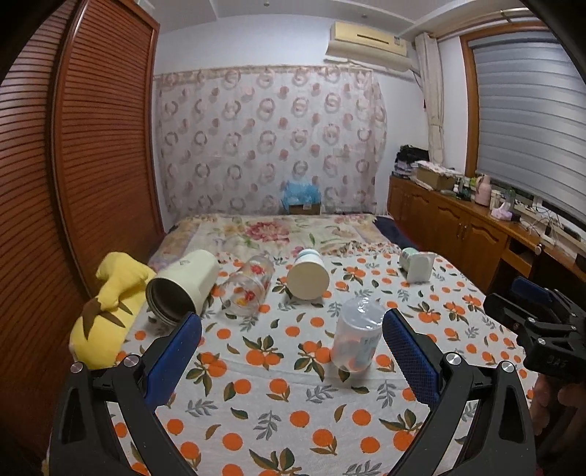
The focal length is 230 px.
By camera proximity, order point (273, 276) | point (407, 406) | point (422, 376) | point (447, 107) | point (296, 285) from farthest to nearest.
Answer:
1. point (447, 107)
2. point (273, 276)
3. point (296, 285)
4. point (407, 406)
5. point (422, 376)

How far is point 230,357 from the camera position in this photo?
0.876 ft

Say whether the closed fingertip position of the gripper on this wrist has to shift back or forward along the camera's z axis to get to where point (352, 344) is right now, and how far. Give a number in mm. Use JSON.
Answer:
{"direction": "forward", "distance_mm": 95}

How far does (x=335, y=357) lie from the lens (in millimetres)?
252

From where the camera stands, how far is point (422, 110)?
1893 millimetres

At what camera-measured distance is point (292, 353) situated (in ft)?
0.91

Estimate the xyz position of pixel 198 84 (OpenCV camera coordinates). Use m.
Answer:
(-0.906, -1.582, 1.601)

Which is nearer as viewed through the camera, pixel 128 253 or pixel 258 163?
pixel 128 253

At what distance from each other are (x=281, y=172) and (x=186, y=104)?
1203 millimetres

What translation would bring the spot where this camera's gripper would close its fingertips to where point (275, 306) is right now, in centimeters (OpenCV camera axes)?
(-2.8, 6.1, 23.3)

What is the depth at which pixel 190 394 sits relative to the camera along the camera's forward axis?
20.7cm

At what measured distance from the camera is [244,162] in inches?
80.12

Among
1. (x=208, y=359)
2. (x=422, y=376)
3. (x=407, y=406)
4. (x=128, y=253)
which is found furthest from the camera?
(x=128, y=253)

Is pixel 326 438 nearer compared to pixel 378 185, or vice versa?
pixel 326 438

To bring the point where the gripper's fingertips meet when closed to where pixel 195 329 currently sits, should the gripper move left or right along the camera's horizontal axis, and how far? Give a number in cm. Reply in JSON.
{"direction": "left", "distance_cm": 5.0}

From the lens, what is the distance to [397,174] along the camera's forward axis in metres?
2.14

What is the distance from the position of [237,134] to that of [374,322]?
7.000 ft

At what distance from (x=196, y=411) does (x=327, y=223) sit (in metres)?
1.39

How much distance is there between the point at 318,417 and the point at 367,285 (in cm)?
27.2

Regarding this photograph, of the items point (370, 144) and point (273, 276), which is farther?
point (370, 144)

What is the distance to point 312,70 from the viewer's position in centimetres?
167.5

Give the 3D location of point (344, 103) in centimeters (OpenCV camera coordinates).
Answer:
(50.4, -142.8, 184.4)

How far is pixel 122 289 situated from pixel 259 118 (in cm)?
194.1

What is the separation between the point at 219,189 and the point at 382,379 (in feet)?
7.19

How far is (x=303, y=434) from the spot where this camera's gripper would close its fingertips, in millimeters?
164

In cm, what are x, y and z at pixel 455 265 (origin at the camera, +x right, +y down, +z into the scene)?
(119.7, 12.3, 134.8)

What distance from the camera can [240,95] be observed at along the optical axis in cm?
173.2
